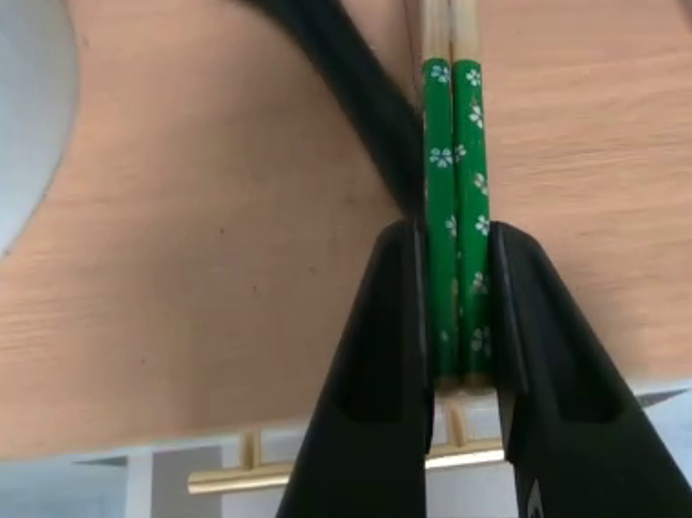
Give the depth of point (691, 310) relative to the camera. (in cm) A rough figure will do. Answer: Roughly 15 cm from the viewpoint.
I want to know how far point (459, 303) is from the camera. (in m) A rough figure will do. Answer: I'd estimate 0.11 m.
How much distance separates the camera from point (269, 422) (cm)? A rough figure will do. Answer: Maybe 15 cm.
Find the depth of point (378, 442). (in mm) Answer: Estimated at 77 mm.
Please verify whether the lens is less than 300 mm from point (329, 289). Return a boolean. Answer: true
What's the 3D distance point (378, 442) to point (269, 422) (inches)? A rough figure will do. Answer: It comes to 3 in.
